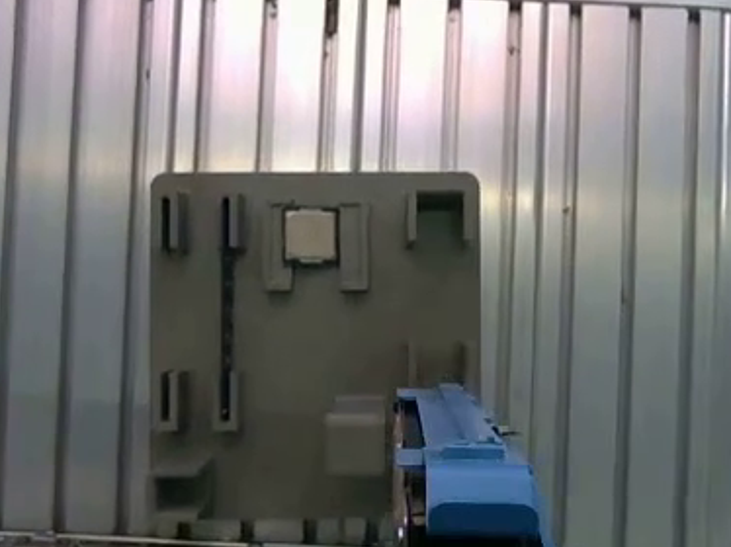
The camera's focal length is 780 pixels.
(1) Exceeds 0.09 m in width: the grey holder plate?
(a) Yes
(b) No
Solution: a
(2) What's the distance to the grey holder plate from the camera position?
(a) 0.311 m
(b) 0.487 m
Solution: b
